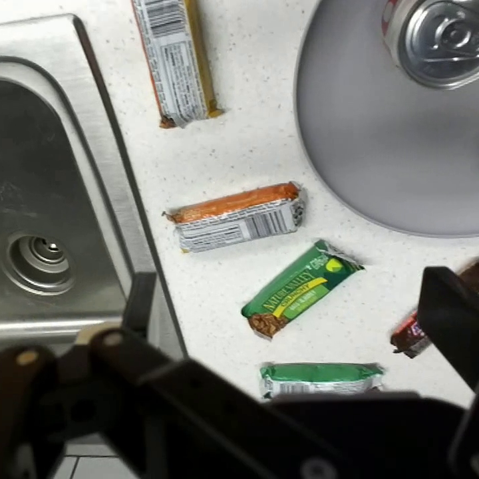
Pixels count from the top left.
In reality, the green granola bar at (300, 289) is 5 centimetres wide.
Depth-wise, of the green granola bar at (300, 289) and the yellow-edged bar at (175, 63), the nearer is the yellow-edged bar.
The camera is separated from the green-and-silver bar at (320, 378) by 53 centimetres.
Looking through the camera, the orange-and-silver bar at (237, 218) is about 41 centimetres away.
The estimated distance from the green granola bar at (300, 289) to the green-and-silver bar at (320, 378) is 13 centimetres.
